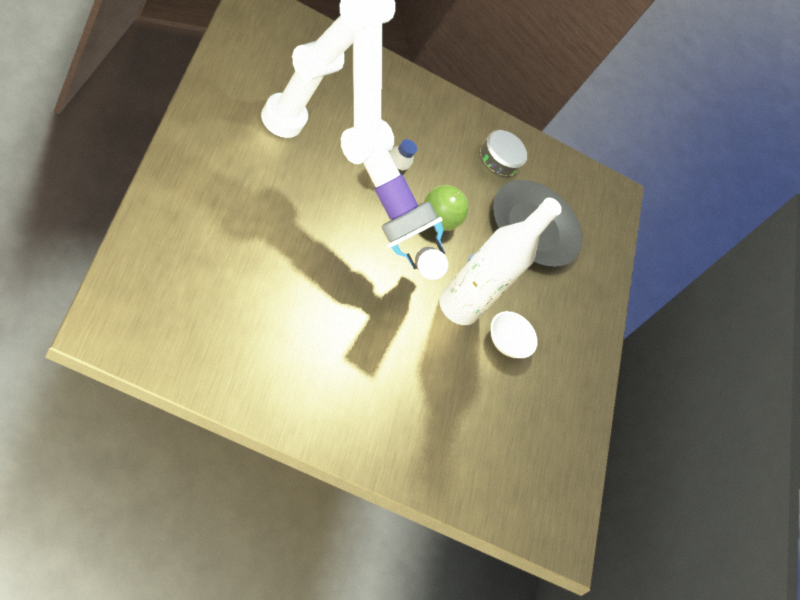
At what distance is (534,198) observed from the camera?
2.35 m

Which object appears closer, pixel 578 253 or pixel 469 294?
pixel 469 294

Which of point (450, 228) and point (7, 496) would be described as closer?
point (450, 228)

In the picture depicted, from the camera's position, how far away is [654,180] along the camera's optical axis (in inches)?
142.37

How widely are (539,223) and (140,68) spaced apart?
1.40 m

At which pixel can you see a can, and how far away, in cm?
(503, 152), 233.5 cm

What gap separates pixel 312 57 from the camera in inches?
79.37

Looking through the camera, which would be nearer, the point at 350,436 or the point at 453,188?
the point at 350,436

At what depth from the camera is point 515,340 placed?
215.5 cm

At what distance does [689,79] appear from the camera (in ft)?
12.94

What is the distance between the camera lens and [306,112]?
7.111ft

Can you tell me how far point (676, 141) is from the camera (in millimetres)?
3754

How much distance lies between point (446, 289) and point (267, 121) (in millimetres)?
414

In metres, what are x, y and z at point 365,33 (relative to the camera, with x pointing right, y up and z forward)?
(-0.052, 0.403, 1.927)

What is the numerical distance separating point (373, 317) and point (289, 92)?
0.40 metres

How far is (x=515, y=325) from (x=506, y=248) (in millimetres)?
226

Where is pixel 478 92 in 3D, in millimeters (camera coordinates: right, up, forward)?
(204, 538, 3308)

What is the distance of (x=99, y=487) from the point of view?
2.42 metres
